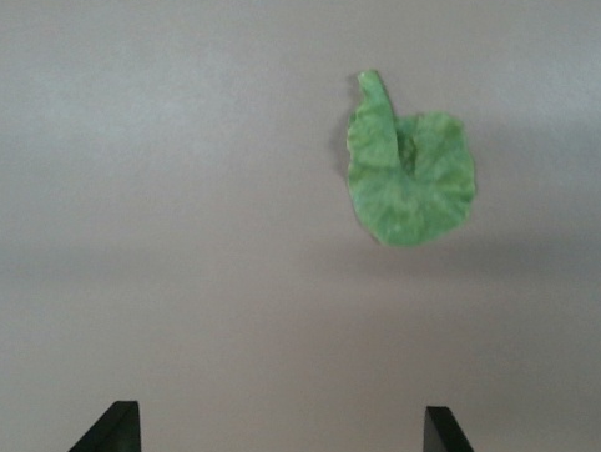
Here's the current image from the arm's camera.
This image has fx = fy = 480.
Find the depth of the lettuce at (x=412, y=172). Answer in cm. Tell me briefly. About 40.7 centimetres from the camera.
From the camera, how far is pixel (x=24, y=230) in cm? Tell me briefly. The depth is 43.6 centimetres.
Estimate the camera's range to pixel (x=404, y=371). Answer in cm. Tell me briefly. Close to 44.6 centimetres.
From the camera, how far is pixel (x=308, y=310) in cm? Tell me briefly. That's 43.8 centimetres.
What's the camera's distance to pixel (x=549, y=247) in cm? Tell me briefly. Close to 41.6 centimetres.
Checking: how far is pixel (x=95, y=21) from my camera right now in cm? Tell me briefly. About 39.8 centimetres from the camera.
